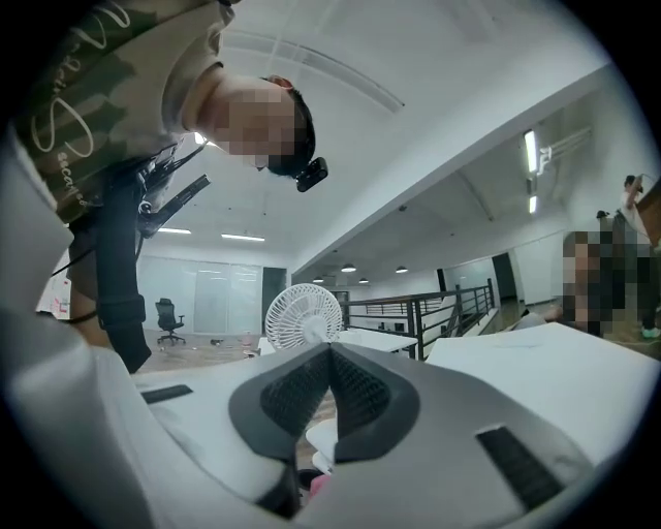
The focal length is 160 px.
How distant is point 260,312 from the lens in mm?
4701

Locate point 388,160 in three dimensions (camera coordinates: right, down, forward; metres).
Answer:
(0.784, -1.341, 1.767)

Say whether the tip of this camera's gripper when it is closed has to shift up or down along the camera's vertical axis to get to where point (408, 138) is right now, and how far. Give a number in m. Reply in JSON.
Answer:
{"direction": "up", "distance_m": 1.538}

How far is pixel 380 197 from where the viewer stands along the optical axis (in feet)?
6.28

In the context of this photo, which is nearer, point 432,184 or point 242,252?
point 432,184

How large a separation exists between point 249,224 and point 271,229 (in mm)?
776

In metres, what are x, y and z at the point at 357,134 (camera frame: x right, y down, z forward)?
(0.472, -2.126, 2.145)

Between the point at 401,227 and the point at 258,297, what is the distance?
514.4cm

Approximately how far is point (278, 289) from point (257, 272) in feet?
3.33

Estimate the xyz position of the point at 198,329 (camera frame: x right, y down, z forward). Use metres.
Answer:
(-3.954, 2.035, 3.641)

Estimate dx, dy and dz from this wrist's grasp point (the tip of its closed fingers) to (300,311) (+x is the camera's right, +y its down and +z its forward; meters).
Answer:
(-0.043, 0.031, 0.146)

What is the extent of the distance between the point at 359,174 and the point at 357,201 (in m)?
0.49

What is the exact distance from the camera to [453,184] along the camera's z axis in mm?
2806

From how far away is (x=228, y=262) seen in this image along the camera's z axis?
14.999 feet

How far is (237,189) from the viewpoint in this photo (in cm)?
327.0

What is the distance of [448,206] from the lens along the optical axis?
3.52 metres

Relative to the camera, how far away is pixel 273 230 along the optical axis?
5.31 meters

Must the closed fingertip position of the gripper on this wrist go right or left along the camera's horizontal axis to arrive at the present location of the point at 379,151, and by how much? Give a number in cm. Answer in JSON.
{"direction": "right", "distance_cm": 73.1}

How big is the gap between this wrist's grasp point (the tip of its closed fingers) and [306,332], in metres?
0.15

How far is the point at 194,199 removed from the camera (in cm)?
326.6

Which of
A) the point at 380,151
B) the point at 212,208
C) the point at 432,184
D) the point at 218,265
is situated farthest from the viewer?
the point at 218,265

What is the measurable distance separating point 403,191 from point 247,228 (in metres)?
5.03

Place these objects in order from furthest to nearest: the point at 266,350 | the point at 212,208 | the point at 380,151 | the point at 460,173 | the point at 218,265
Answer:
the point at 218,265, the point at 212,208, the point at 460,173, the point at 380,151, the point at 266,350

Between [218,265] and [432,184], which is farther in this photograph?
[218,265]

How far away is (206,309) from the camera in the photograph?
12.876 feet

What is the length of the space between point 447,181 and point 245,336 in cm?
673.9

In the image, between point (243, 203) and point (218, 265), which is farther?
point (218, 265)
